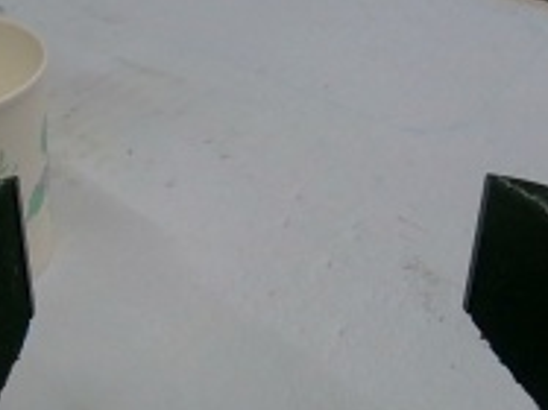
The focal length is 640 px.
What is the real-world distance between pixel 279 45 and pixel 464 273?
7.88 inches

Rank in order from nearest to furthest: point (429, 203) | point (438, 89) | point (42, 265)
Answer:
1. point (42, 265)
2. point (429, 203)
3. point (438, 89)

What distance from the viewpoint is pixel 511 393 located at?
0.208 metres

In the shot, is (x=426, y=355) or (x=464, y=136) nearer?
(x=426, y=355)

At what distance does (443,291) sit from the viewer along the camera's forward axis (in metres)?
0.241

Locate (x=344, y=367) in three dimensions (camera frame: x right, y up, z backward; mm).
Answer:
(22, -53, -209)

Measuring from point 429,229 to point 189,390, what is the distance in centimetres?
12.4

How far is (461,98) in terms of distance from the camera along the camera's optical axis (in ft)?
1.165

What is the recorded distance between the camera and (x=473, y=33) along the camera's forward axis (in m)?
0.420

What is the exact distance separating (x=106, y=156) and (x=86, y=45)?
0.390 ft

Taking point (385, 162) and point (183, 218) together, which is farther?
point (385, 162)

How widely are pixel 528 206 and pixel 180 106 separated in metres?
0.250

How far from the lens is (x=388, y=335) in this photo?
0.222m

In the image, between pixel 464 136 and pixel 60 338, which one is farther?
pixel 464 136

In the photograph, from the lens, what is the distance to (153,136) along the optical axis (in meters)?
0.306

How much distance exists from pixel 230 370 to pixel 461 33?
11.69 inches

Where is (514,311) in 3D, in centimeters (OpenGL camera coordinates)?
(3.7, -1.7, -10.2)

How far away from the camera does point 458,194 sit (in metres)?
0.288

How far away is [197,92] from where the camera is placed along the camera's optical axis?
0.343 m

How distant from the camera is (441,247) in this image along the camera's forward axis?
0.853 feet

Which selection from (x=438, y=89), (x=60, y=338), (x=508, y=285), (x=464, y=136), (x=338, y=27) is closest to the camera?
(x=508, y=285)

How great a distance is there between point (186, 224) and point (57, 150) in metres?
0.080

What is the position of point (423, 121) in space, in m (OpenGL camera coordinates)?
(0.074, 0.041, -0.335)
